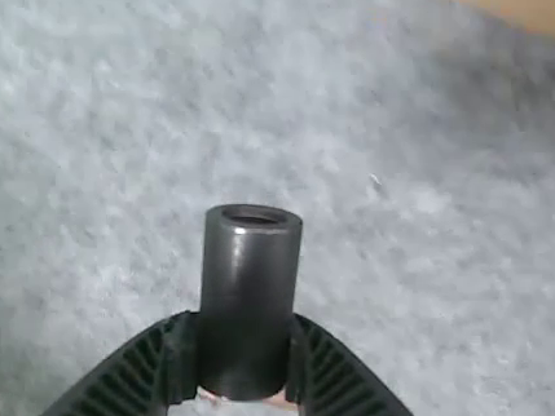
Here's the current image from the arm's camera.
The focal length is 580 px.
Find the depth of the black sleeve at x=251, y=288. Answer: 117 millimeters
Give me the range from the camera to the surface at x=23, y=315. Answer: 250 millimeters
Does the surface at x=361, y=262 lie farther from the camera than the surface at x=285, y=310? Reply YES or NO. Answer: YES
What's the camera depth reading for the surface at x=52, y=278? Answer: 247 millimeters
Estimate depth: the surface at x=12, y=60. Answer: 233 millimeters
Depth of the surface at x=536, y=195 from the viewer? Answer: 225 millimeters
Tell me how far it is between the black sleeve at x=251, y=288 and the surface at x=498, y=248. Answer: 145 millimeters
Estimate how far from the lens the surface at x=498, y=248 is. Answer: 229 millimeters
